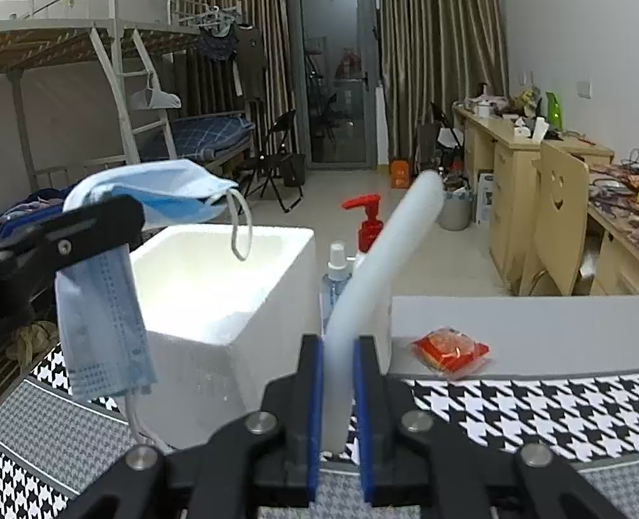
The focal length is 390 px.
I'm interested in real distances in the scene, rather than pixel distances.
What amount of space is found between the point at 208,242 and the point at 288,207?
277.3 cm

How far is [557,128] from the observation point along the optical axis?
1929mm

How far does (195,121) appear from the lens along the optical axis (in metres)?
3.52

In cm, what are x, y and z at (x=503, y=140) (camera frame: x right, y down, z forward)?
(87.6, -56.6, 165.6)

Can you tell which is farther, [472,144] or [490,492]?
[472,144]

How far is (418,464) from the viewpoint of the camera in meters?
0.07

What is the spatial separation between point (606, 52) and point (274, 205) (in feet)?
8.68

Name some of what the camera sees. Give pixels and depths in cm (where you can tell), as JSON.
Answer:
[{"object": "red pump bottle", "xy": [368, 226]}, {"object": "houndstooth cloth", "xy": [559, 405], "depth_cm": 33.4}, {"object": "bent white foam tube", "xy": [381, 270], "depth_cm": 13.0}, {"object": "red snack packet", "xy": [451, 352], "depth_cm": 40.4}, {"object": "mask", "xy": [107, 309], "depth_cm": 13.5}, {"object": "spray bottle", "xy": [336, 277]}]

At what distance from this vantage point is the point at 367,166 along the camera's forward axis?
4.00 meters

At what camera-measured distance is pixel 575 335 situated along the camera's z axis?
42.1cm

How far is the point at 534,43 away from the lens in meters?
2.28

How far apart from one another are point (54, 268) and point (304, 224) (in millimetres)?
2697

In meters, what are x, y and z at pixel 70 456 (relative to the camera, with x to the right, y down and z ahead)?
(-0.265, 0.210, 0.312)

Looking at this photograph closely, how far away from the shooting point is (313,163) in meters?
4.10

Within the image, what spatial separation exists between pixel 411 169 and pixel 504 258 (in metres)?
1.90

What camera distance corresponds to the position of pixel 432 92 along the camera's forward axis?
3.35 meters

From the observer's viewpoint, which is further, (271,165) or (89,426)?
(271,165)

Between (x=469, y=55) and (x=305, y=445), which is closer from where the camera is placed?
(x=305, y=445)
